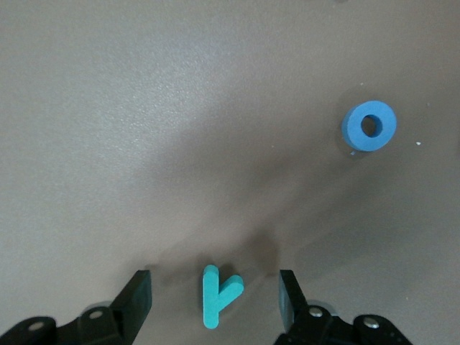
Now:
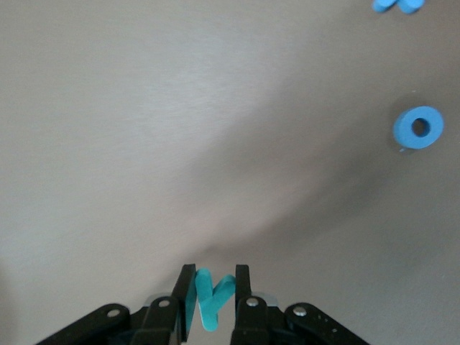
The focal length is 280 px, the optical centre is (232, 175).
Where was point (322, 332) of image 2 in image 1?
on the gripper
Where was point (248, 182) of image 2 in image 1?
[174, 200]
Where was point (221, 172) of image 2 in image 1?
[139, 189]
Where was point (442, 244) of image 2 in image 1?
[405, 259]
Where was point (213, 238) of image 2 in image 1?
[136, 271]
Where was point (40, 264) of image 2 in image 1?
out of view
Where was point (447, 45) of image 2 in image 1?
[393, 30]
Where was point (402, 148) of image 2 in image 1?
[353, 151]
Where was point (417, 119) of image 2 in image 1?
[367, 116]
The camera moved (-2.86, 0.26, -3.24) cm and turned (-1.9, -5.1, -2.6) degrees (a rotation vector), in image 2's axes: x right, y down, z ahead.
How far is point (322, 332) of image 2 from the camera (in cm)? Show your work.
In image 1: it moves with the camera, so can't triangulate
Depth ≈ 9.6 cm
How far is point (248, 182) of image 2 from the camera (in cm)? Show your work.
In image 1: (174, 200)
Lens distortion: small
Corrected for the turn = (174, 200) rotated by (1.9, 5.1, 2.6) degrees = (199, 188)
Parallax in x = 199 − 248 = -49 px
Pixels from centre = 199 − 232 = -33 px
Depth = (focal length × move right − pixels from centre × move ahead) / parallax = (280 × (-2.86) − (-33) × (-3.24)) / (-49) = (-800.8 − 106.92) / (-49) = -907.72 / (-49) = 18.5 cm
